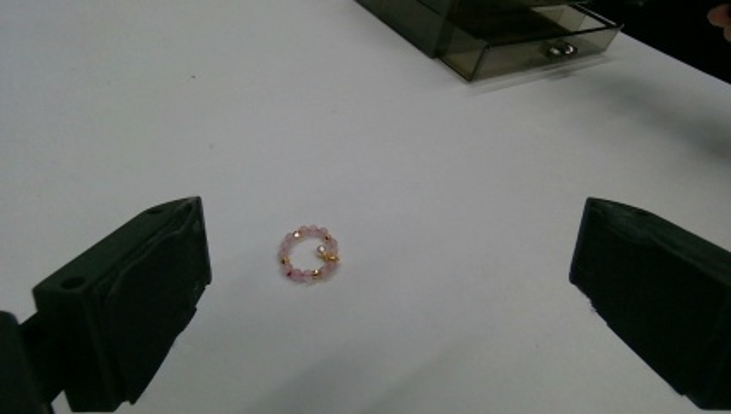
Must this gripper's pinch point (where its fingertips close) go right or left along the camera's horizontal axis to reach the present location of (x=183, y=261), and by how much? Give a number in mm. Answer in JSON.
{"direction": "left", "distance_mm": 48}

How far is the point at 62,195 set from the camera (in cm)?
15.8

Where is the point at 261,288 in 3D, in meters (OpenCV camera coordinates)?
(-0.041, 0.032, 0.148)

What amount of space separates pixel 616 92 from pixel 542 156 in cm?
17.6

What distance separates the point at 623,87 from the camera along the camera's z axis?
1.214 ft

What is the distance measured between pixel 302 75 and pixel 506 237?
17.4 cm

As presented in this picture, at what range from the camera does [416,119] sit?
253 mm

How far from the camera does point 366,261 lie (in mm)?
168

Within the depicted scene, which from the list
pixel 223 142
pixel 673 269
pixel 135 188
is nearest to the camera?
pixel 673 269

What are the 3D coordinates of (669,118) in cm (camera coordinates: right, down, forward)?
(28.0, -8.2, 34.2)

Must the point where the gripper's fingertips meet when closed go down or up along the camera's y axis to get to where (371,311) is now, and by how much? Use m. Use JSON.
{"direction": "down", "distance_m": 0.040}

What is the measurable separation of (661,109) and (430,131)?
0.264 meters

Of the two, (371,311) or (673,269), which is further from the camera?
(371,311)

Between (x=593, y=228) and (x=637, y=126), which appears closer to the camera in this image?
(x=593, y=228)

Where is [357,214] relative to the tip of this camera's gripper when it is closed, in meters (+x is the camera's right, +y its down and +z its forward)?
(-0.014, 0.002, 0.073)

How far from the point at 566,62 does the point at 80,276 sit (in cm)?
43.9

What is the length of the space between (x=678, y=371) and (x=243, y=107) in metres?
0.223

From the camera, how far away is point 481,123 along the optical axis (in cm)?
26.8

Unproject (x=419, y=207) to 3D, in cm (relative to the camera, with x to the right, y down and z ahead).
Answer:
(2.8, 0.0, 19.7)

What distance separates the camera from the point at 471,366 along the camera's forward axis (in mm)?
144

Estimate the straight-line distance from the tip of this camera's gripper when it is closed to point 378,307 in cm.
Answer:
5.7

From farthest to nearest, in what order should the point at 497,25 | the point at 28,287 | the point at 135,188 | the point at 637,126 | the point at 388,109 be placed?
the point at 497,25 → the point at 637,126 → the point at 388,109 → the point at 135,188 → the point at 28,287

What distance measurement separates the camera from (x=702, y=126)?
1.126 feet

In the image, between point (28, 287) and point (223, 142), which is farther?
point (223, 142)

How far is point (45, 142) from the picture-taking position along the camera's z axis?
0.577 feet

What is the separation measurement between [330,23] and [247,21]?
71 millimetres

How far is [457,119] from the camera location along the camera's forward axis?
0.865 feet
